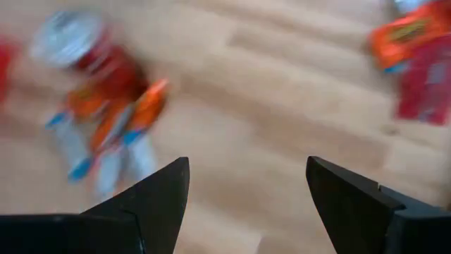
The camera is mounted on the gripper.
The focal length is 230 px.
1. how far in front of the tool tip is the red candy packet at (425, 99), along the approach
18.4 centimetres ahead.
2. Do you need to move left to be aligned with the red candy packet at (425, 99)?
No
